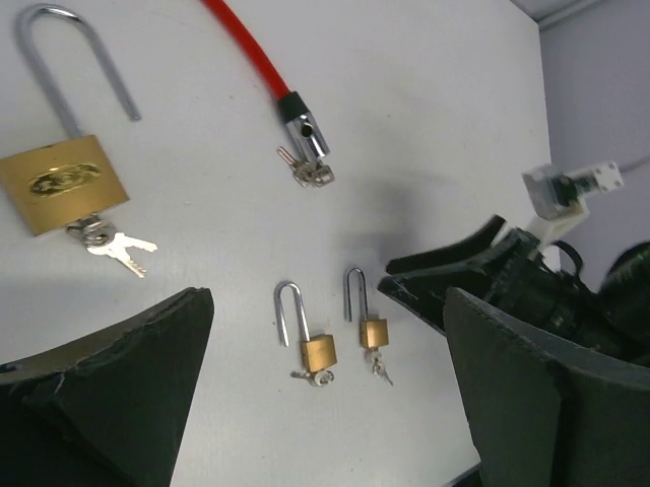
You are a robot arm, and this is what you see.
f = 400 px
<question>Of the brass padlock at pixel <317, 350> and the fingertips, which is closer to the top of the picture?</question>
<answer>The fingertips</answer>
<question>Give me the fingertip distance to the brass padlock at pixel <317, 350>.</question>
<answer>Around 20.3 centimeters</answer>
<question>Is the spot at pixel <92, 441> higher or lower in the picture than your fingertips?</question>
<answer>Lower</answer>
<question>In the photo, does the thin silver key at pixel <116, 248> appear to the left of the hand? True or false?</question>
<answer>True</answer>
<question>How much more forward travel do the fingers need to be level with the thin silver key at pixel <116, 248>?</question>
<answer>Around 8.1 centimeters</answer>
